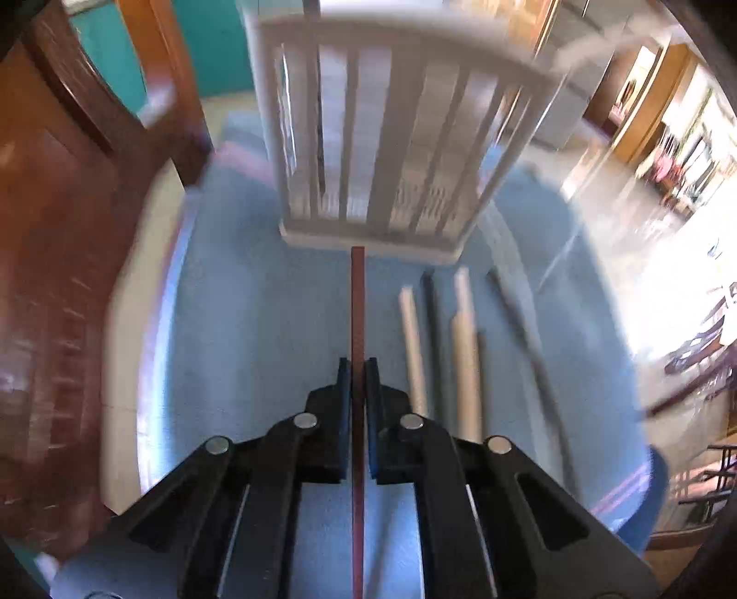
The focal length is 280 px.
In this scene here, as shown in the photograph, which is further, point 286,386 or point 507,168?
point 286,386

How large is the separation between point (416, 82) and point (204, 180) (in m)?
0.166

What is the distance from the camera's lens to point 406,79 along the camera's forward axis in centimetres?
8.9

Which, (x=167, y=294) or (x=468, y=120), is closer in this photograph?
(x=468, y=120)

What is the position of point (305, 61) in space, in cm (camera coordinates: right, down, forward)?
(-2.1, -9.6, 8.4)

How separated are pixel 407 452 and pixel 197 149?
0.264 meters

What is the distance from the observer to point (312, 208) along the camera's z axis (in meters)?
0.170

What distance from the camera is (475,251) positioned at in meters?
0.216

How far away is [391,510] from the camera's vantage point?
12.5cm

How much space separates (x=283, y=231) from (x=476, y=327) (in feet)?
0.501

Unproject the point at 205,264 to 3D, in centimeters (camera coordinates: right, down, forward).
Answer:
(-9.6, -2.2, 16.1)

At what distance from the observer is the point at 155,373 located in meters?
0.127

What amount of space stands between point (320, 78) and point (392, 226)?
4.12 inches

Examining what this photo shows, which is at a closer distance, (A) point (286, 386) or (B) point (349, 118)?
(B) point (349, 118)

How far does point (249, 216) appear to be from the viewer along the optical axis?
0.638 feet

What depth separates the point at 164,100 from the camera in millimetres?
136

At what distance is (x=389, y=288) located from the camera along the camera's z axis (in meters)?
0.193
